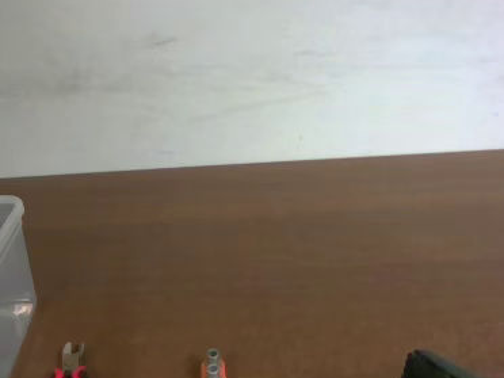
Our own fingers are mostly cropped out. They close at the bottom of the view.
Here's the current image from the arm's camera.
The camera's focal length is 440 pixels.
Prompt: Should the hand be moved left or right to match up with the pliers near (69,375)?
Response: Hmm, left.

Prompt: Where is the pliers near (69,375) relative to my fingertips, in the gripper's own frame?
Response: It's 88 millimetres left, 158 millimetres down and 155 millimetres forward in the gripper's frame.

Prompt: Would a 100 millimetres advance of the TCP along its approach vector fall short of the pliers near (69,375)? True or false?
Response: true

